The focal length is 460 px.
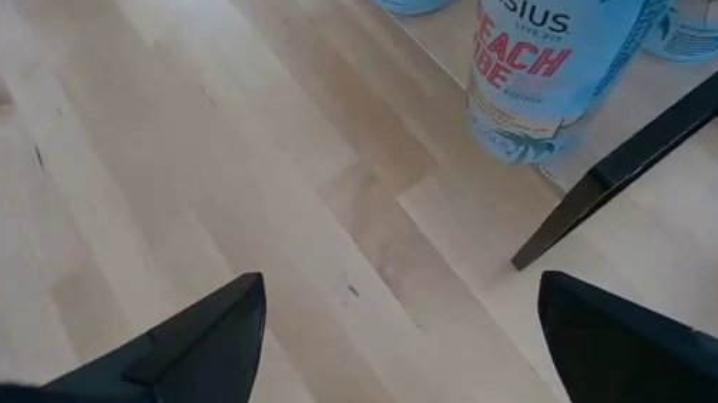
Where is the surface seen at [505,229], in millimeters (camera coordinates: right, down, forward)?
(113, 22, 359)

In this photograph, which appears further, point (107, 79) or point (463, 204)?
point (107, 79)

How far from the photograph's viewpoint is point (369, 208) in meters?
0.379

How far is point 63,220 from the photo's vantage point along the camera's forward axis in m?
0.414

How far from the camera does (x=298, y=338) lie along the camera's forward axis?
0.352m

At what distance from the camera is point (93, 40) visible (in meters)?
0.481

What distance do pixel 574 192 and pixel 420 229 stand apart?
170 millimetres

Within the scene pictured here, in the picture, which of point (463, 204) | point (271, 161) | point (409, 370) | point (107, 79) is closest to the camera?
point (409, 370)

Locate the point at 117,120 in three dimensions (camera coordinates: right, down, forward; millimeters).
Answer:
(-230, -77, 443)

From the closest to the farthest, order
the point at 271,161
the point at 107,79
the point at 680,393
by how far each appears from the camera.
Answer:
the point at 680,393
the point at 271,161
the point at 107,79

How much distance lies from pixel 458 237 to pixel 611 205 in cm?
11.9

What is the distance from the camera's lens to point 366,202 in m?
0.382

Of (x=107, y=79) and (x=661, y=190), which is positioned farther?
(x=107, y=79)

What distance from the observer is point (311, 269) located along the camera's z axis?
36.9 centimetres

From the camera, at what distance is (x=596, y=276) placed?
339 millimetres

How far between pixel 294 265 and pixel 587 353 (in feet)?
0.989

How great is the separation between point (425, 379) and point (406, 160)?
6.82 inches

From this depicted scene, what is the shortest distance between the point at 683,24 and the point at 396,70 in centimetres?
24.2

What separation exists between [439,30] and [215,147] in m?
0.242

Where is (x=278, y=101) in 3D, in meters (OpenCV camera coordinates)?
(-0.073, -0.090, 0.425)

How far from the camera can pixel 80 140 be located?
441 mm

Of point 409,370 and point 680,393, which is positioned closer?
point 680,393

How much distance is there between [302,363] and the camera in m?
0.346
